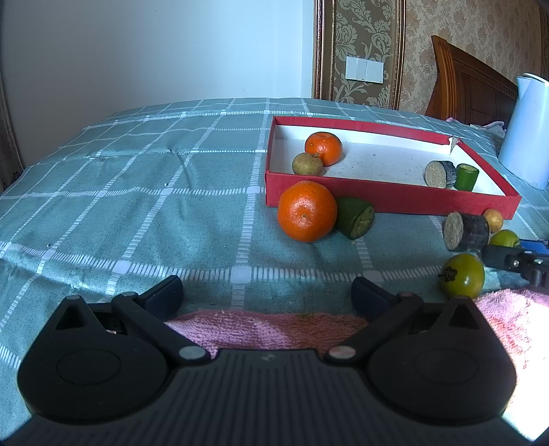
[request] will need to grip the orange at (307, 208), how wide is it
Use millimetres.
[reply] approx. 41 mm
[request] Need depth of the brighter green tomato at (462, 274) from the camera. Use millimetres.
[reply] approx. 124 mm
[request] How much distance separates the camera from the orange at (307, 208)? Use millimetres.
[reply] approx. 170 mm
